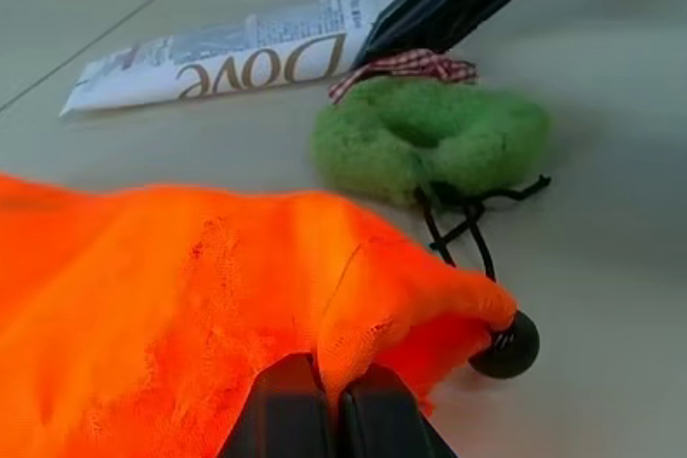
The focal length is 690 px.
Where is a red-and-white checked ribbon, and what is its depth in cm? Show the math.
Position in the image: (418, 61)
Edges: (342, 81), (465, 62)
Apparent size = √((465 - 342)² + (81 - 62)²) = 124 px
Actual size ≈ 4.4 cm
Depth = focal length · actual size / apparent size = 690 · 4.4 / 124 = 24.5 cm
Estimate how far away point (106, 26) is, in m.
0.399
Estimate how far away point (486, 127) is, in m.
0.217
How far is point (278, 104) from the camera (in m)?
0.295
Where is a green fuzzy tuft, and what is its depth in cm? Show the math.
Position in the image: (399, 134)
Edges: (316, 126), (537, 160)
Apparent size = √((537 - 316)² + (160 - 126)²) = 224 px
Actual size ≈ 7.4 cm
Depth = focal length · actual size / apparent size = 690 · 7.4 / 224 = 22.8 cm
